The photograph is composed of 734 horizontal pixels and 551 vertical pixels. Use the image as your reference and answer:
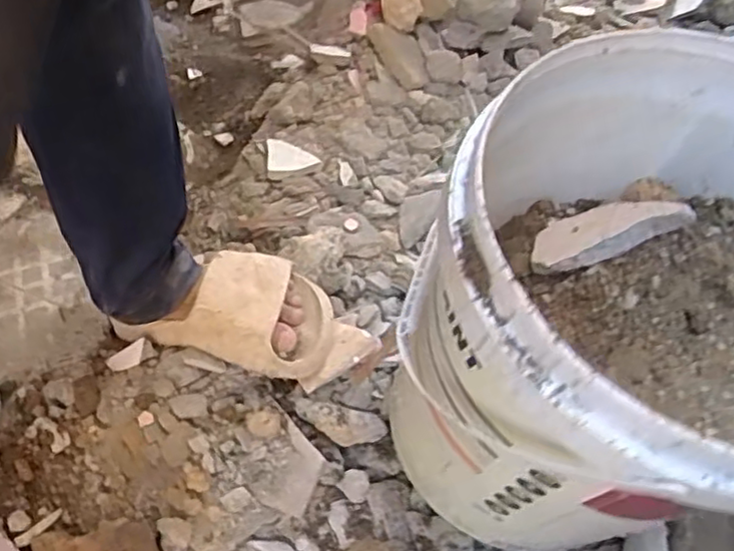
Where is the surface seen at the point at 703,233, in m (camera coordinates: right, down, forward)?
(0.255, -0.030, 0.539)

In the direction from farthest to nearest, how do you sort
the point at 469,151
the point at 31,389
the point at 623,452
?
the point at 31,389
the point at 469,151
the point at 623,452

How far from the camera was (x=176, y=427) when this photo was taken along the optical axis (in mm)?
673

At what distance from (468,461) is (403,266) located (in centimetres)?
33.0

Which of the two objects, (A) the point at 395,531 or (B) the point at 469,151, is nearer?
(B) the point at 469,151

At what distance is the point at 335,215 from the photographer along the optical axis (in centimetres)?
83.0

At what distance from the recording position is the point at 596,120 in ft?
1.753

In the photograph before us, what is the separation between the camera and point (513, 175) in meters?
0.587

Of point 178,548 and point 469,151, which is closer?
point 469,151

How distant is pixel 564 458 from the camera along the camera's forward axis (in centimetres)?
40.5

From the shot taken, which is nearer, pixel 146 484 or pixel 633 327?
pixel 633 327

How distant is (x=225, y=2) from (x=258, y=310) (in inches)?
29.12

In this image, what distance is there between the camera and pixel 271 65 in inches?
44.07

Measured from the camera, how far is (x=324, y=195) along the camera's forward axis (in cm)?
86.6

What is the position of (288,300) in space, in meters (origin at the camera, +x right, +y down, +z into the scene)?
(-0.086, 0.027, 0.712)

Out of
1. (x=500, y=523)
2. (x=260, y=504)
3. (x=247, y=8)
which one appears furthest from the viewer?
(x=247, y=8)

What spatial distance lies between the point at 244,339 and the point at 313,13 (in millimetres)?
734

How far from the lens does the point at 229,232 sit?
0.840m

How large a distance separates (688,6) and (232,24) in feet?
2.763

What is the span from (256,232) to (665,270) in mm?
469

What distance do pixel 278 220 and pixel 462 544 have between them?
0.428 m

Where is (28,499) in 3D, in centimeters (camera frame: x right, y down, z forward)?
(-35.1, 23.1, 64.7)

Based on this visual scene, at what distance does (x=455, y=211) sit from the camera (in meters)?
0.417
